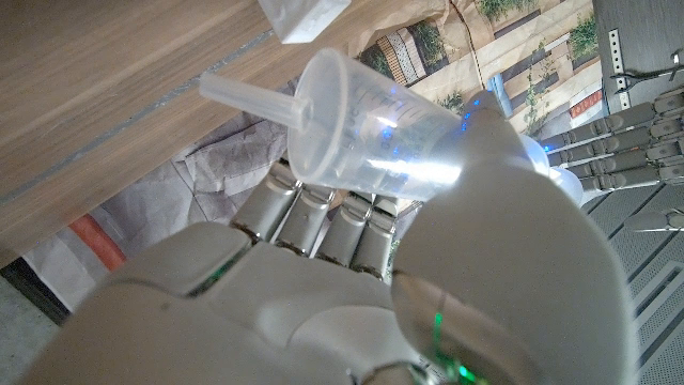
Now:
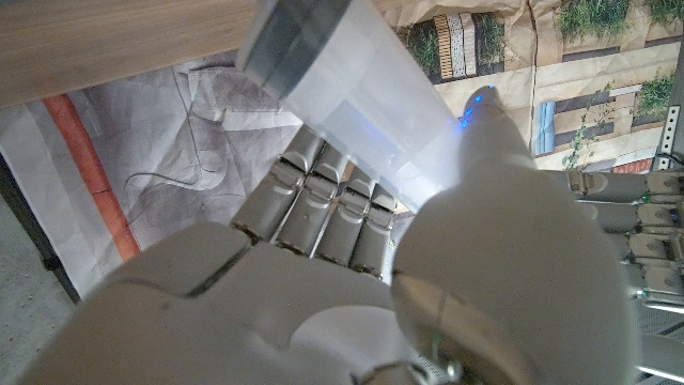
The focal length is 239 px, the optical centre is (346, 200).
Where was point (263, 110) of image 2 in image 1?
[256, 168]
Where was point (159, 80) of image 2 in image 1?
[162, 174]
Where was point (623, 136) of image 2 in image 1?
[569, 80]
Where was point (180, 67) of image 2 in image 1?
[177, 157]
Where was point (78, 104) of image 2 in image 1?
[99, 218]
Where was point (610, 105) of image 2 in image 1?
[548, 58]
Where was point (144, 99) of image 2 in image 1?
[154, 194]
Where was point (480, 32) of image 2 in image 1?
[419, 40]
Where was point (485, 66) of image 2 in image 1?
[432, 65]
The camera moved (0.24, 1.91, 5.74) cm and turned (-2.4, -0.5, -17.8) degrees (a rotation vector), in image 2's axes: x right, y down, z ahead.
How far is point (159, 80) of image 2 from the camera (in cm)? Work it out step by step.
Same point in image 1: (162, 174)
Lens distortion: small, but non-square pixels can throw off triangulation
Depth by eye ~ 44.9 cm
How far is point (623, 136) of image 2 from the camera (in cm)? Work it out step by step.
Same point in image 1: (569, 80)
Lens distortion: small, but non-square pixels can throw off triangulation
Depth by eye ~ 66.9 cm
